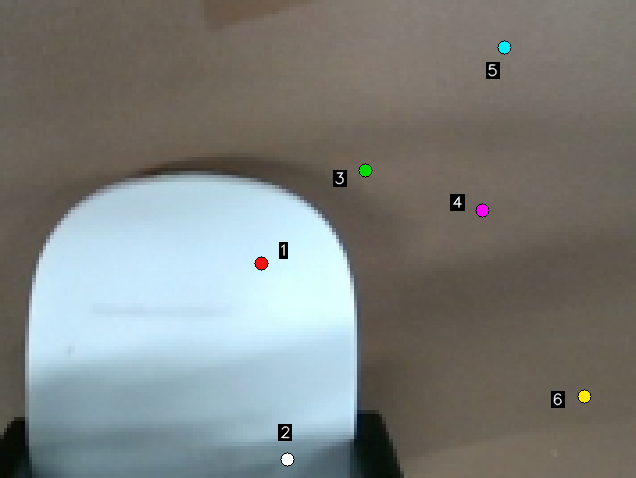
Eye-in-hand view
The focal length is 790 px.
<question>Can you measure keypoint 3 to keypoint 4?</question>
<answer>25 mm</answer>
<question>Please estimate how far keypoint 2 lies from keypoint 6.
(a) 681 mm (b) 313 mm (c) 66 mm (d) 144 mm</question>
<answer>c</answer>
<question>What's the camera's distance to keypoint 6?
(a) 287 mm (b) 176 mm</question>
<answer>b</answer>
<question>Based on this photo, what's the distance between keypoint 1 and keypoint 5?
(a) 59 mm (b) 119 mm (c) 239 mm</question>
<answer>a</answer>
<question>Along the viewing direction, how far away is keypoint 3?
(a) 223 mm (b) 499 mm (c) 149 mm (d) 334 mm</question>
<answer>c</answer>
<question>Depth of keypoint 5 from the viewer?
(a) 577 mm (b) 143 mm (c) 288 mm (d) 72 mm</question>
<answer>b</answer>
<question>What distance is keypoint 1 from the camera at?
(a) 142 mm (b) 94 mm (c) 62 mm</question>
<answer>a</answer>
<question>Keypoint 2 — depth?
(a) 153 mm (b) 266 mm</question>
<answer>a</answer>
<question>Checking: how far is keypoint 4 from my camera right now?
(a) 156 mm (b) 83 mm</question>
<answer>a</answer>
